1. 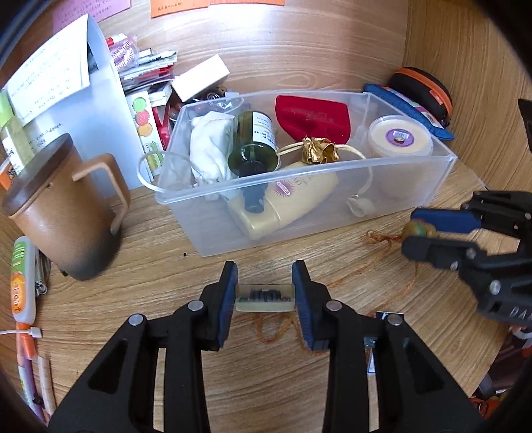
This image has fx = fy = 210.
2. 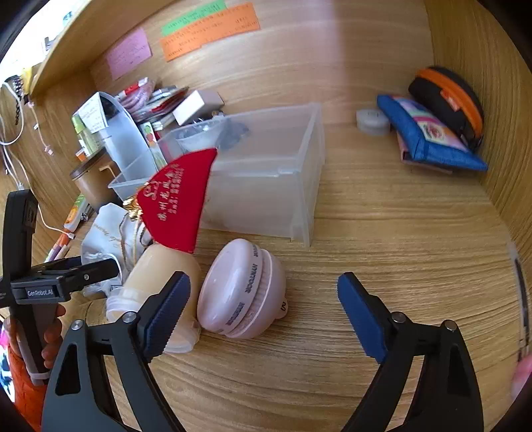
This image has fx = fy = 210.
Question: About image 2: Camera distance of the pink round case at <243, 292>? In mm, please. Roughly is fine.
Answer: 102 millimetres.

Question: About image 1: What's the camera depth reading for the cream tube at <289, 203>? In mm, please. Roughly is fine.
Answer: 131 millimetres.

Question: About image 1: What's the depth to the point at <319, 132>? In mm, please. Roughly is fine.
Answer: 166 millimetres.

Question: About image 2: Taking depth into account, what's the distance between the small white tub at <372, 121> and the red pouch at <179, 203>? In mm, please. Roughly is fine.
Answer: 318 millimetres.

